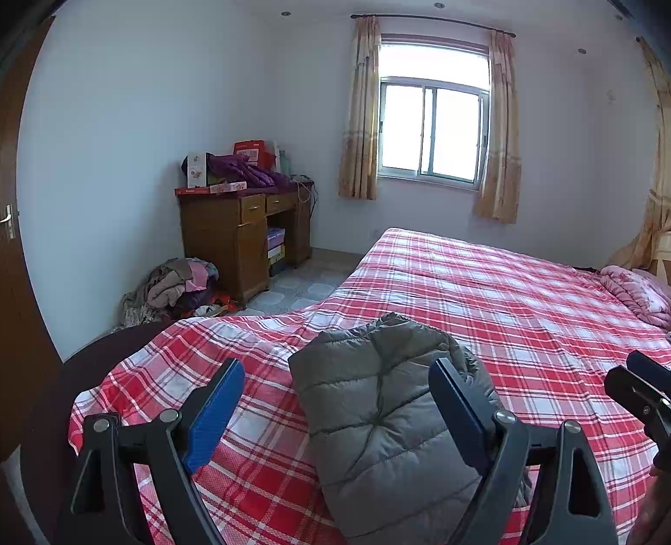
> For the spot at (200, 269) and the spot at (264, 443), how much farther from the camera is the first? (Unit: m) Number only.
1.2
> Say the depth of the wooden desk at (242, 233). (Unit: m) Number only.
1.6
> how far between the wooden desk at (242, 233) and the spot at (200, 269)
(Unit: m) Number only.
0.4
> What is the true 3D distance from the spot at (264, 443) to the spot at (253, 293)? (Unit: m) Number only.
1.6
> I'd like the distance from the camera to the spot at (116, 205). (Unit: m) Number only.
1.1
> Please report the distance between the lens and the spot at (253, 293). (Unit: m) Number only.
1.8
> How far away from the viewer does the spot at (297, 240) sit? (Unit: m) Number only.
2.3
